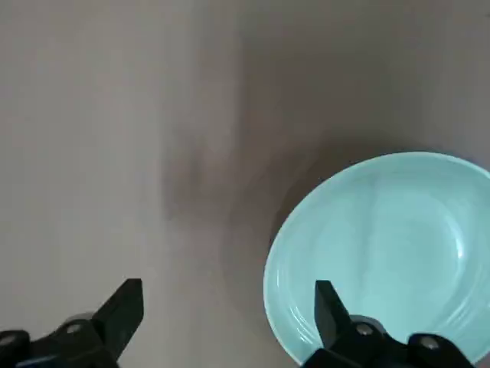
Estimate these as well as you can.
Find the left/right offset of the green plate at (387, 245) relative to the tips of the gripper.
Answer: 11.8 cm to the right
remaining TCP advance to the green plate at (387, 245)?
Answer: 8.0 cm
